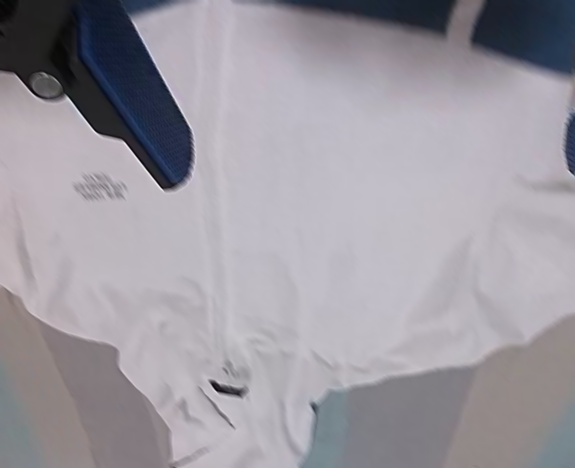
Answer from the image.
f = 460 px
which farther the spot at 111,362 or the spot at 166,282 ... the spot at 111,362
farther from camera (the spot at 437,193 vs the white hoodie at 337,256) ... the white hoodie at 337,256
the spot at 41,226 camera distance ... 46 centimetres
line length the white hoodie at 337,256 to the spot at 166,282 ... 18 centimetres
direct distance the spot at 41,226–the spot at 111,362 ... 21 centimetres
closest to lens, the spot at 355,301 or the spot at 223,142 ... the spot at 223,142
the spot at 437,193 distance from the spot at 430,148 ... 4 centimetres
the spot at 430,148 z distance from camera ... 35 centimetres
